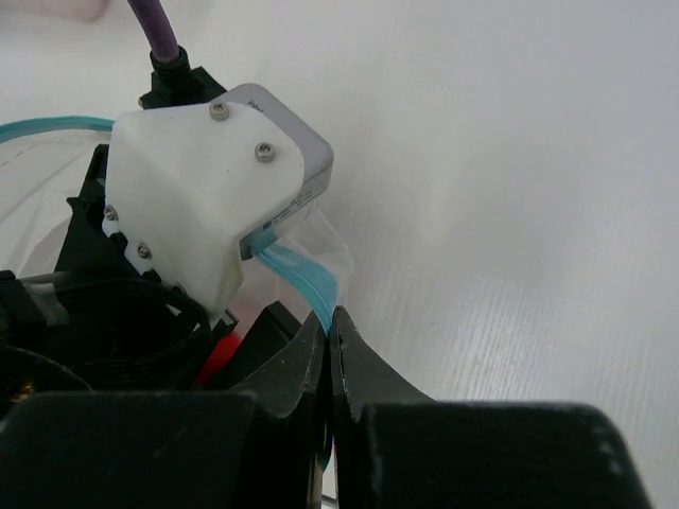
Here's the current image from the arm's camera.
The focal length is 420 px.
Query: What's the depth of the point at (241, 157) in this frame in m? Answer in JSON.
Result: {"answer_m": 0.11}
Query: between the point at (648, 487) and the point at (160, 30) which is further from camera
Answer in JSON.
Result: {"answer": "point at (648, 487)"}
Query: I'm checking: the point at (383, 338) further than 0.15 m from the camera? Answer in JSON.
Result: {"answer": true}
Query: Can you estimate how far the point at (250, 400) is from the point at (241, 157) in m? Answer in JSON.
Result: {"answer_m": 0.09}
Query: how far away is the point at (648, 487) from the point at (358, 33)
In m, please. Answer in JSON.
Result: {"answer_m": 0.35}
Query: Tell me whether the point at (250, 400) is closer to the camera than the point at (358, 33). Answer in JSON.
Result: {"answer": true}
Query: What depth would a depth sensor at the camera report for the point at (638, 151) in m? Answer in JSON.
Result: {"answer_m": 0.27}
